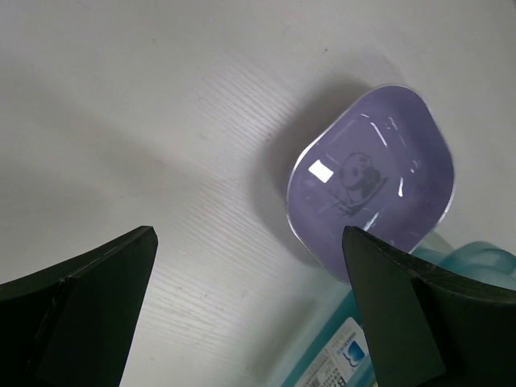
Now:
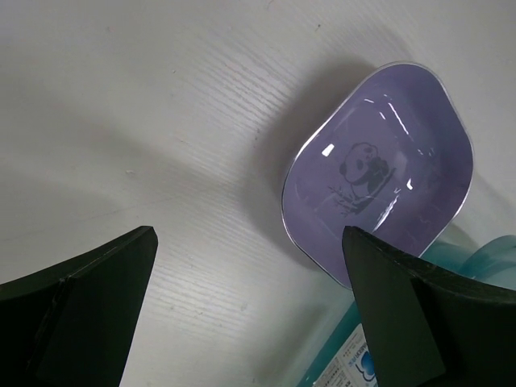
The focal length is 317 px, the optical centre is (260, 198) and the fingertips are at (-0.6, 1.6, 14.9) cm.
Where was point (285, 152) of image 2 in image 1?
[290, 155]
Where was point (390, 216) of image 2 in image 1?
[381, 219]
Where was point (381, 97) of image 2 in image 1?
[376, 113]
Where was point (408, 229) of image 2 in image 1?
[396, 232]
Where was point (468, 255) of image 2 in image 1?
[444, 259]
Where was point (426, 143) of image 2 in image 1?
[414, 157]
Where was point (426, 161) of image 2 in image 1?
[414, 173]
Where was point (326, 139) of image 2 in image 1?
[327, 146]
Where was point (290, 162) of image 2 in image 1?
[295, 163]
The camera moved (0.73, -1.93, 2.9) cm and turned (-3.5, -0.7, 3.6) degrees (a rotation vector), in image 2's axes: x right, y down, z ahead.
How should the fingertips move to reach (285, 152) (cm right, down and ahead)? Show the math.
In image 1: (290, 155)
Lens distortion: small
Without the rotation = (290, 155) rotated by (3.5, 0.7, -3.6) degrees = (291, 133)
Shift in y = 133 - 152 = -19 px
Pixels from centre = 133 - 198 = -65 px
Depth = (focal length * move down - pixels from centre * move ahead) / shift = (317 * (-1.93) - (-65) * 2.9) / (-19) = (-611.81 - (-188.5)) / (-19) = -423.31 / (-19) = 22.3 cm
Right of the camera = (x - centre x) * depth / focal length = (285 - 260) * 22.3 / 317 = 1.8 cm
Down from the camera = (y - centre y) * depth / focal length = (152 - 198) * 22.3 / 317 = -3.2 cm
From the fingertips = (right, down, depth) - fingertips = (1.8, -3.2, 22.3) - (-0.6, 1.6, 14.9) = (2.4, -4.8, 7.4) cm
Is that point where the fingertips would close? no
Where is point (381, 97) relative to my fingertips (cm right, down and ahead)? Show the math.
In image 1: (376, 113)
Lens distortion: small
Without the rotation = (376, 113) rotated by (3.5, 0.7, -3.6) degrees = (376, 84)
Shift in y = 84 - 97 = -13 px
Pixels from centre = 84 - 198 = -114 px
Depth = (focal length * move down - pixels from centre * move ahead) / shift = (317 * (-1.93) - (-114) * 2.9) / (-13) = (-611.81 - (-330.6)) / (-13) = -281.21 / (-13) = 21.6 cm
Right of the camera: about 8.4 cm
Down from the camera: about -6.9 cm
From the fingertips = (right, down, depth) - fingertips = (8.4, -6.9, 21.6) - (-0.6, 1.6, 14.9) = (9.0, -8.5, 6.7) cm
Is that point where the fingertips would close? no
